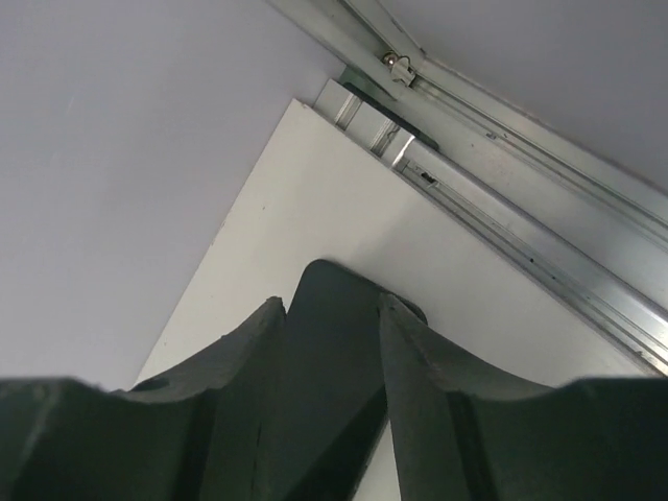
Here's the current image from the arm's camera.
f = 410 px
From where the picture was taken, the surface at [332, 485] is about 20.2 centimetres away.
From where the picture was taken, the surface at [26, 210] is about 17.8 centimetres away.
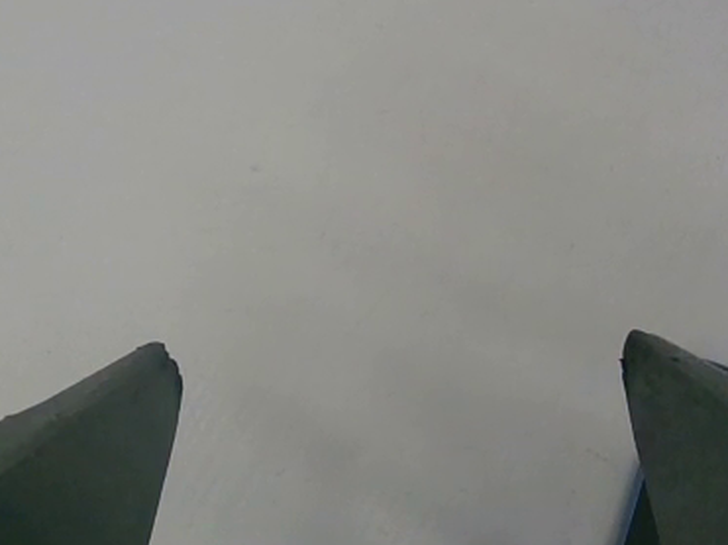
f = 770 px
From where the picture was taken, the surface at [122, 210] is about 31.3 centimetres away.
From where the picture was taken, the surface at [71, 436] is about 10.5 centimetres away.
